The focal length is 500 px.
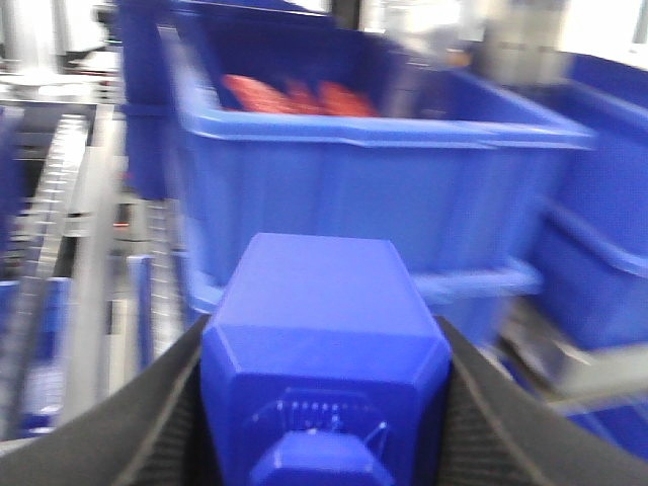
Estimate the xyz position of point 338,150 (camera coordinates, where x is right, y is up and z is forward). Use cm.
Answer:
(1.2, 6.1, 39.9)

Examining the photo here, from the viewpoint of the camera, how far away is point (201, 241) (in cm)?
43.2

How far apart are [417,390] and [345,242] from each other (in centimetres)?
6.2

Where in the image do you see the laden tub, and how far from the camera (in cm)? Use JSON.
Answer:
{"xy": [385, 133], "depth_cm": 40.1}

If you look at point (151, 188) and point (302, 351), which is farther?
point (151, 188)

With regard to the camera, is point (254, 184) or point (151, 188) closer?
point (254, 184)

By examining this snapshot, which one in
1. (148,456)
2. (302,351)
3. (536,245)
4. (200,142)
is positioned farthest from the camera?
(536,245)

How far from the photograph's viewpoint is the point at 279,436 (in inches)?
3.27

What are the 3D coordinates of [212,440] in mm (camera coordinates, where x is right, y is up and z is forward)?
(-20, -38, 90)

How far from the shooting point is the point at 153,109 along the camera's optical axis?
71.7 centimetres

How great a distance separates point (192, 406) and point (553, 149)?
1.508 feet

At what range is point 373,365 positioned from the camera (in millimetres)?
85

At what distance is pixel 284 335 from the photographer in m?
0.088

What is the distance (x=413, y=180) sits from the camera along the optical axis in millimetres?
436

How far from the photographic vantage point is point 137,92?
0.702 metres

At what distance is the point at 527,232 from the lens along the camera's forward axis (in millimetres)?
533

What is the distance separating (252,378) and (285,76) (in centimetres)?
83.7

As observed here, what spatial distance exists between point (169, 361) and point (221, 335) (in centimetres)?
1.3
